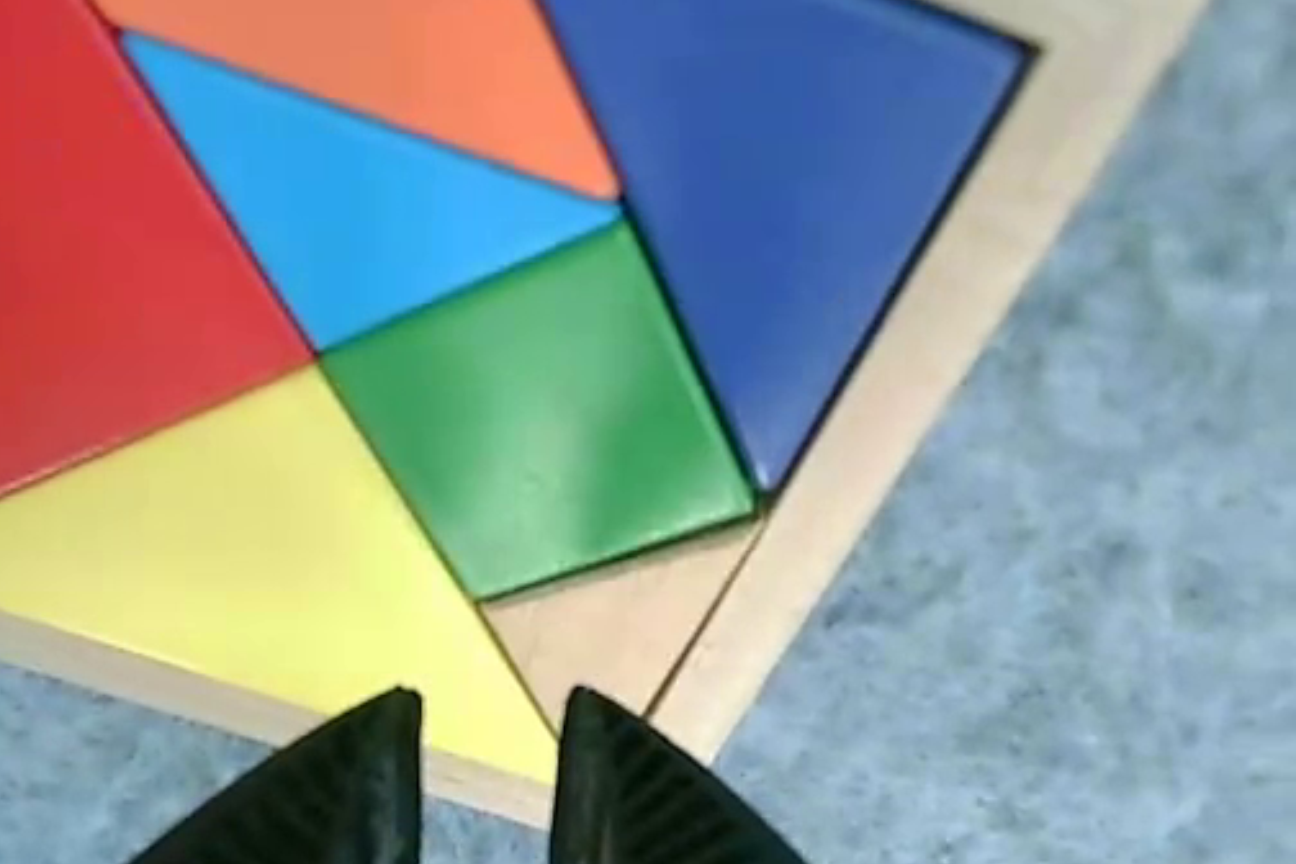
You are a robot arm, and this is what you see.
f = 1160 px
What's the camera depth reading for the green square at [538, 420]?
Somewhere near 4.9 inches.

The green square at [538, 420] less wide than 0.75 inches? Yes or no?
No.

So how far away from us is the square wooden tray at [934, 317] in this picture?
Roughly 4.5 inches from the viewpoint.

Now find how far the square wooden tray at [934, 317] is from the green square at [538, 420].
About 1.6 inches.

